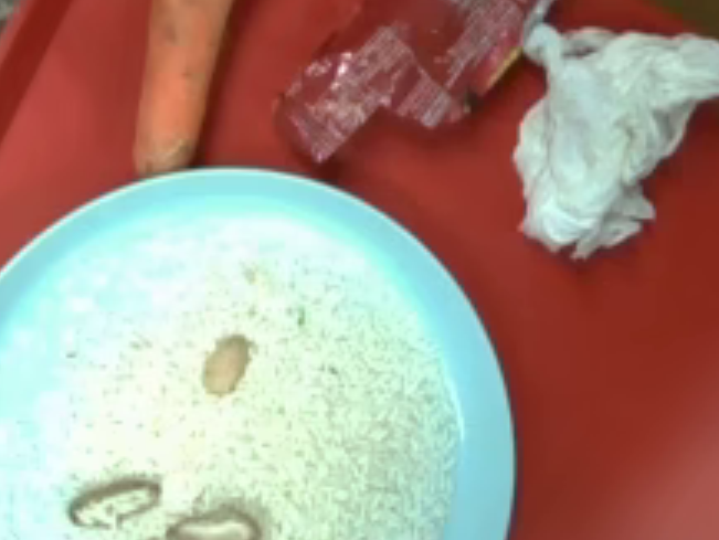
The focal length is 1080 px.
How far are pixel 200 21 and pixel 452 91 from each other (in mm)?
86

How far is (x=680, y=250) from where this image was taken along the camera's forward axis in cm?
40.5

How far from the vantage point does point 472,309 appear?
356 mm

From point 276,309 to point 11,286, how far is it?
8.3 centimetres

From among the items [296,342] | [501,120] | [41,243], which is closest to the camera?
[41,243]

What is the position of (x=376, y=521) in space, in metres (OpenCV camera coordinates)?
(0.005, 0.081, 0.360)

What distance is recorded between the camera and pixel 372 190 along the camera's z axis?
36.9 centimetres

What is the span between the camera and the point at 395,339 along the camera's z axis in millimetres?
362

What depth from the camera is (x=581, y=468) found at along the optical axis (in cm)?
39.0

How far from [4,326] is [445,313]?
0.140 meters

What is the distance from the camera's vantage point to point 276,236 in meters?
0.348

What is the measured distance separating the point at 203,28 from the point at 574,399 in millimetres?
184

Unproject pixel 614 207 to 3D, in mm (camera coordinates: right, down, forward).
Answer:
(85, -22, 364)

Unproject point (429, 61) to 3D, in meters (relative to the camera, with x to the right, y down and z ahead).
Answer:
(0.023, -0.069, 0.351)

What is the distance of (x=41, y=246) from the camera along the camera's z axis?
0.321 meters

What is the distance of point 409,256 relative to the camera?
353mm

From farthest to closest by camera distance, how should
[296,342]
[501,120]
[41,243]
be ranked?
[501,120] > [296,342] > [41,243]

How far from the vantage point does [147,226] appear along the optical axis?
33.5cm

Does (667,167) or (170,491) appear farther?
(667,167)

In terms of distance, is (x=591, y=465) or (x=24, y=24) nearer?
(x=24, y=24)

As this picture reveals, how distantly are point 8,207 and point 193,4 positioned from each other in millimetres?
86

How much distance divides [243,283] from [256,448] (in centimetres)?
5.3
